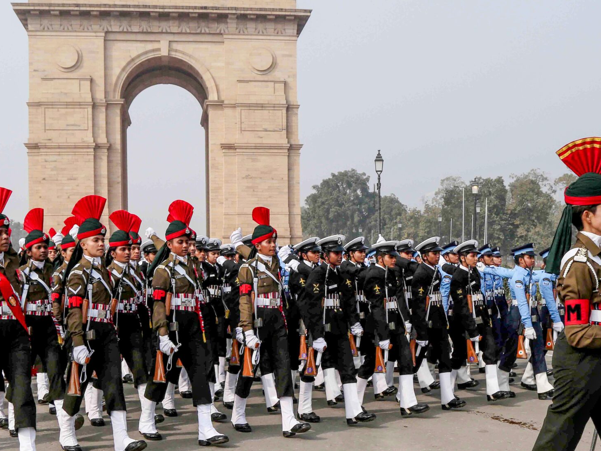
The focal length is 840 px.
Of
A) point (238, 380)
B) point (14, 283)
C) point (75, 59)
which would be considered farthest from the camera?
point (75, 59)

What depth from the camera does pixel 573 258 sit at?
486 centimetres

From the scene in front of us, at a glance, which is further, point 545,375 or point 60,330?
point 545,375

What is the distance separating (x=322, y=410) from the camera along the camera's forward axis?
10.4m

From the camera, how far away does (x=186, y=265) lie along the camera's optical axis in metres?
8.86

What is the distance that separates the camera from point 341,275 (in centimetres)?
994

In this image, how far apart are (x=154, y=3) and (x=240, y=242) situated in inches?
1112

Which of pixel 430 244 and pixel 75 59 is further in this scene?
pixel 75 59

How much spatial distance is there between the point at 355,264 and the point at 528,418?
9.41 feet

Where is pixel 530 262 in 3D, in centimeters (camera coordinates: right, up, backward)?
(304, -49, -1097)

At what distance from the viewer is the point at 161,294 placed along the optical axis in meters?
8.44

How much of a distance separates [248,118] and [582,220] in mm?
32545

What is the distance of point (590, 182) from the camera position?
486 cm

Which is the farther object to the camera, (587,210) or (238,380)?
(238,380)

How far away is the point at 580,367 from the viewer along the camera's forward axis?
4758mm

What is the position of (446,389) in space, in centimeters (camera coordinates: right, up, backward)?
(175, -196, -999)

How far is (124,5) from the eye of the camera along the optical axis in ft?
119

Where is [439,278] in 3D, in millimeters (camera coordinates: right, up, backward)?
(1771, -669, -10650)

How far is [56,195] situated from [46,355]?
29266 millimetres

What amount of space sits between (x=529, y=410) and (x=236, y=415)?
3.46 m

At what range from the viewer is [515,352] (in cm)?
1098

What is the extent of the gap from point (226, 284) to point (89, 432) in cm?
331

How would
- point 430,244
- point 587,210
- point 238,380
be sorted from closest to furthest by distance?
point 587,210 → point 238,380 → point 430,244
